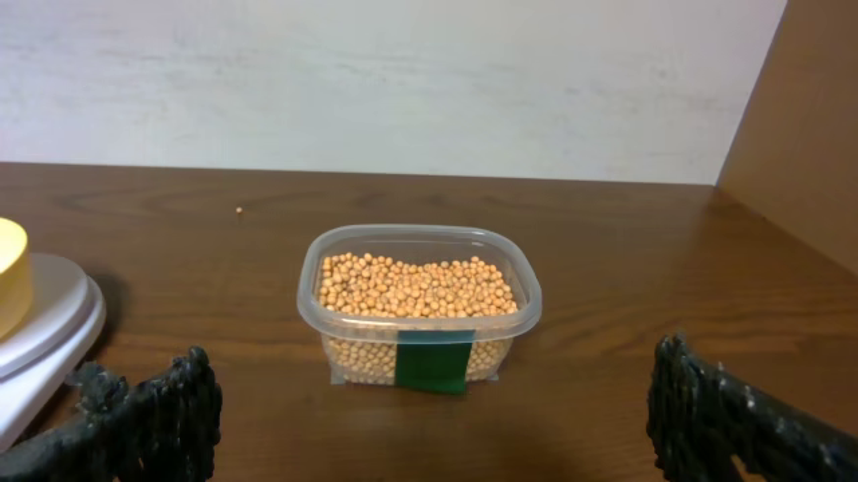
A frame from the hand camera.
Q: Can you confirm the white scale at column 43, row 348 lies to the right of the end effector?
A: no
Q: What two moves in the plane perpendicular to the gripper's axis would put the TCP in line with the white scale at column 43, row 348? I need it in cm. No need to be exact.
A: left by 24 cm; down by 10 cm
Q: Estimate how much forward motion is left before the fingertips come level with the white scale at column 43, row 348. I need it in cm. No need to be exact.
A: ~14 cm
